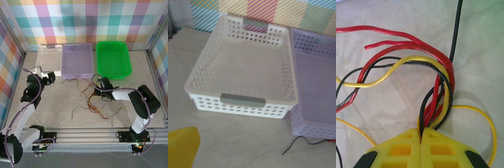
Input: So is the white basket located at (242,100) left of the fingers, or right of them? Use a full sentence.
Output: For alignment with the white basket located at (242,100), the direction of travel is left.
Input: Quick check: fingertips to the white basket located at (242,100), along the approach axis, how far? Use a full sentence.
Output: Measured along the approach axis, the fingertips are short of the white basket located at (242,100) by 14.6 cm.
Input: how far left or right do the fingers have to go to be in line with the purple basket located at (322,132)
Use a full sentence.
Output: Lining my fingers up with the purple basket located at (322,132) takes a sideways move of 10.3 cm to the right.
